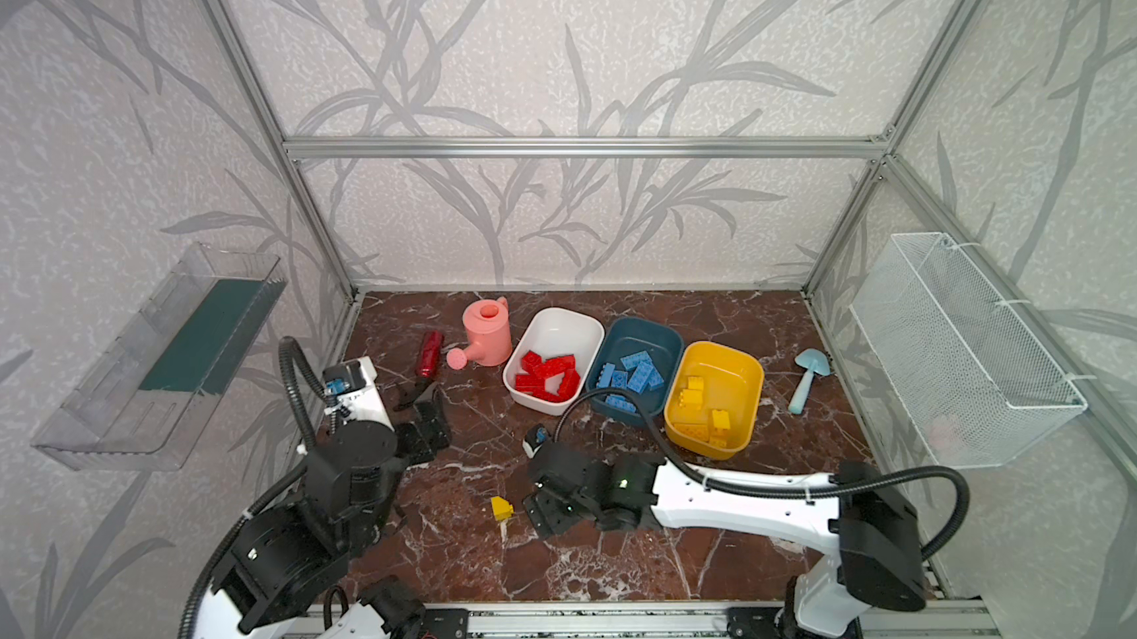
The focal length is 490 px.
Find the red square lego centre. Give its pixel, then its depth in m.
(531, 362), 1.040 m
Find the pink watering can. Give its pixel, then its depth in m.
(486, 321), 1.012 m
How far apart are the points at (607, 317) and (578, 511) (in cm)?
60.6
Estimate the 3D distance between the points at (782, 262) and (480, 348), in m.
0.783
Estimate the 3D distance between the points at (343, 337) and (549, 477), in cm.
78.6
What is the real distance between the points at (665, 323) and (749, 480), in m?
0.694
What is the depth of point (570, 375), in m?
1.031
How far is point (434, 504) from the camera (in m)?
0.888
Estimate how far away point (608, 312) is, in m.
1.186
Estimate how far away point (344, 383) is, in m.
0.502
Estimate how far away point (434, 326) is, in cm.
115.7
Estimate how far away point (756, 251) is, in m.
1.203
